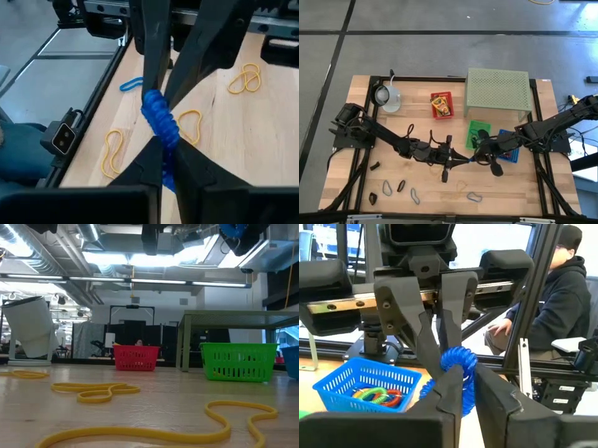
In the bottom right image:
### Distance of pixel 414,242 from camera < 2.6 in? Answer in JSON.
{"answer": false}

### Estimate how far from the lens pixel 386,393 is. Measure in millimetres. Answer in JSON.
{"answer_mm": 369}

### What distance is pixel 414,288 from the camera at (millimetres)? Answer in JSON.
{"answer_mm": 145}

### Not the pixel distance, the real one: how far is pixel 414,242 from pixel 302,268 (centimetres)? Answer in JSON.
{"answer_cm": 7.8}

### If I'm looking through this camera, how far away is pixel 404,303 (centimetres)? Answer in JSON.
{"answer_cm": 14.3}

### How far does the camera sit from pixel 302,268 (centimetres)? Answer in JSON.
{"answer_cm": 13.0}

